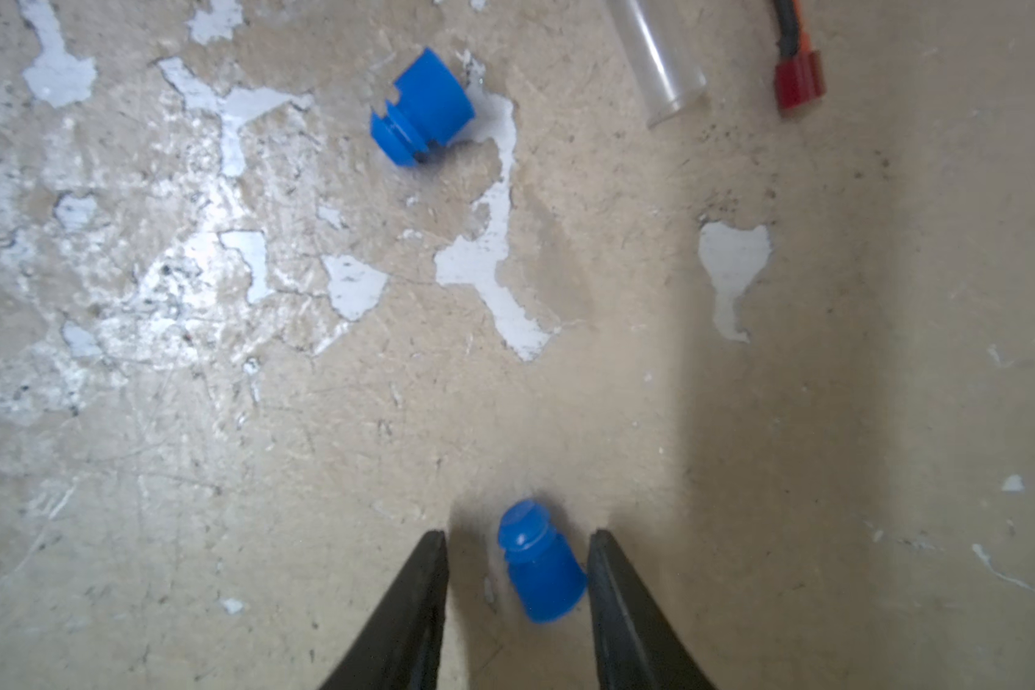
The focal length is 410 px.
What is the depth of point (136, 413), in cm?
9.2
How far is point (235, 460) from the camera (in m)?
0.10
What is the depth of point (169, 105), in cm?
9.1
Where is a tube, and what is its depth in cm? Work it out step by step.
Position in the image: (641, 7)
Edge pixels: (621, 42), (681, 20)
Span in pixels = sqrt((681 - 621)^2 + (42 - 20)^2) = 64 px
Actual span ≈ 1.6 cm
Distance from the camera = focal length * actual span / span in pixels = 410 * 1.6 / 64 = 10.2 cm
